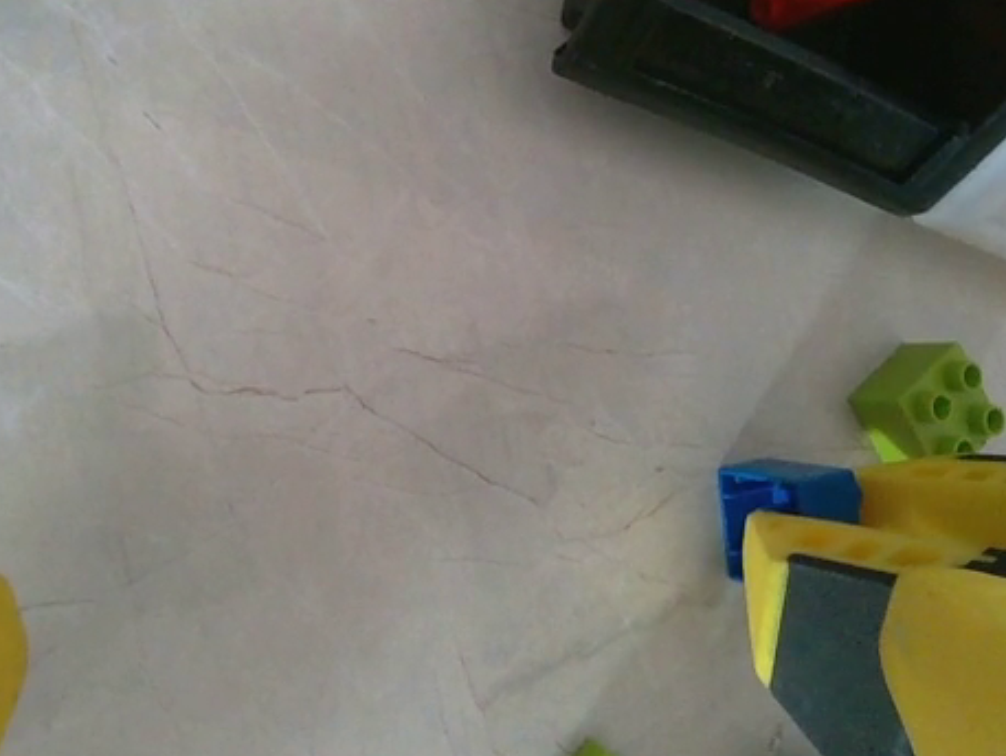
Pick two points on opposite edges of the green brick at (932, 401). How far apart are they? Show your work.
True size ≈ 3.7 cm
Edge pixels: (870, 437), (981, 374)
Size in the image = √((981 - 870)² + (437 - 374)²) = 128 px
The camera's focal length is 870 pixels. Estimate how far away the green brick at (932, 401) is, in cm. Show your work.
Depth = focal length × true size / size in the image = 870 × 3.7 / 128 = 25.1 cm
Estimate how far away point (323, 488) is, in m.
0.202
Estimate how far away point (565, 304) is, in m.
0.230
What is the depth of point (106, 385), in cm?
18.6
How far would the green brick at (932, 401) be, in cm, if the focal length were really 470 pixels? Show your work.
Depth = focal length × true size / size in the image = 470 × 3.7 / 128 = 13.6 cm
